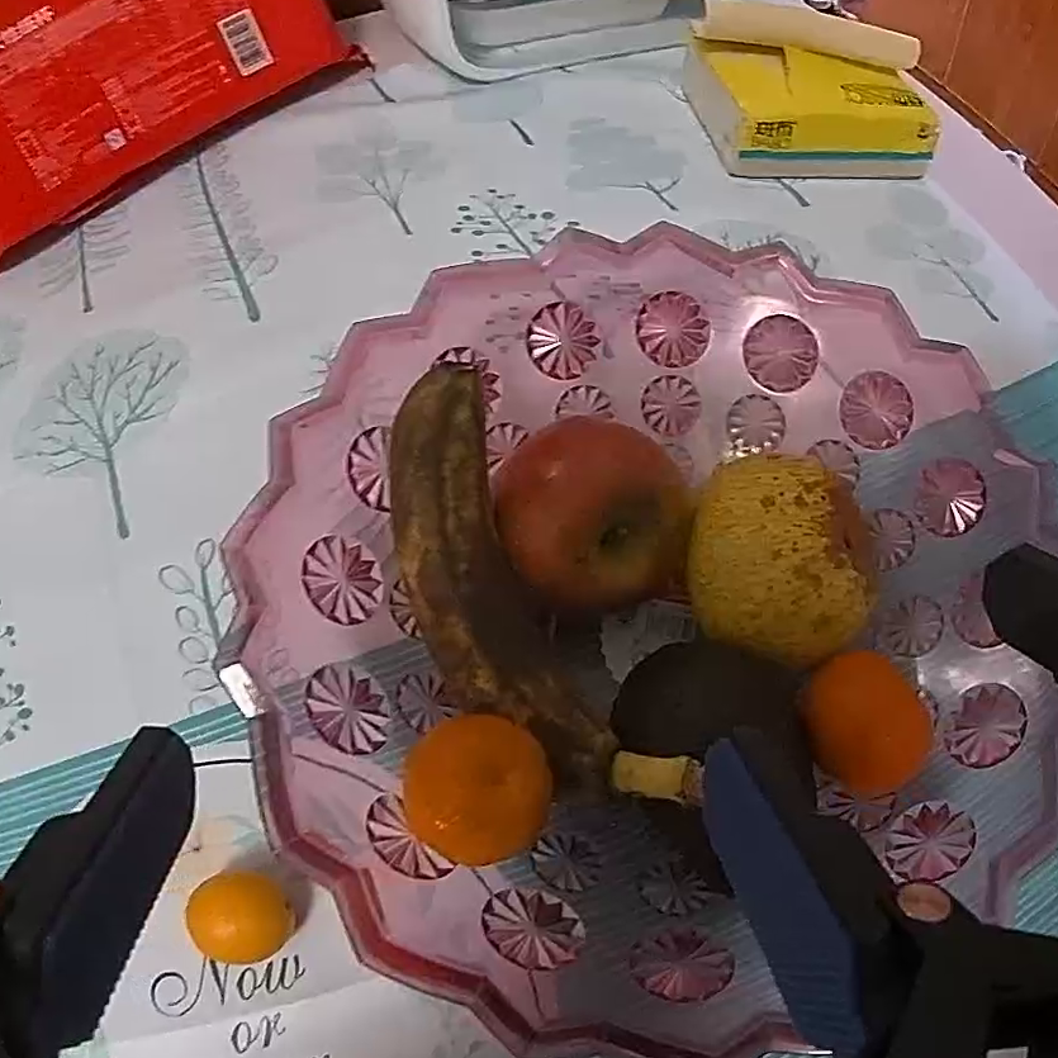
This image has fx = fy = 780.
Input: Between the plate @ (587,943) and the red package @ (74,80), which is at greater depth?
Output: red package
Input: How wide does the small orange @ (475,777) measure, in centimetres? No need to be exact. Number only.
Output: 4
